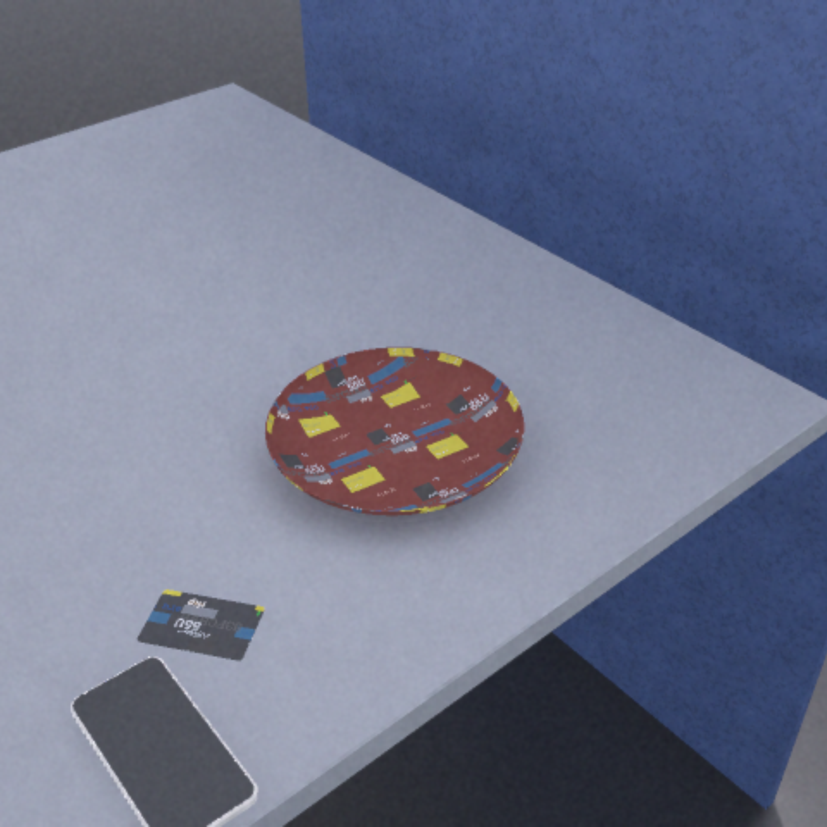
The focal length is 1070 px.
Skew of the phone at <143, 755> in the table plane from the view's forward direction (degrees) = 38
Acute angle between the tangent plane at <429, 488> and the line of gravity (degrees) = 89
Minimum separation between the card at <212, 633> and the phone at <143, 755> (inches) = 0.6
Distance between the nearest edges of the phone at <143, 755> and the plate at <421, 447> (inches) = 7.3
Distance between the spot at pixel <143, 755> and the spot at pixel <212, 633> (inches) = 4.6
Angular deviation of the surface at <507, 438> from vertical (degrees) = 55
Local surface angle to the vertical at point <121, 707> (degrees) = 90
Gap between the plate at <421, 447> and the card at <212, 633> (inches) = 4.1
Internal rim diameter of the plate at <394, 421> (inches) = 9.2
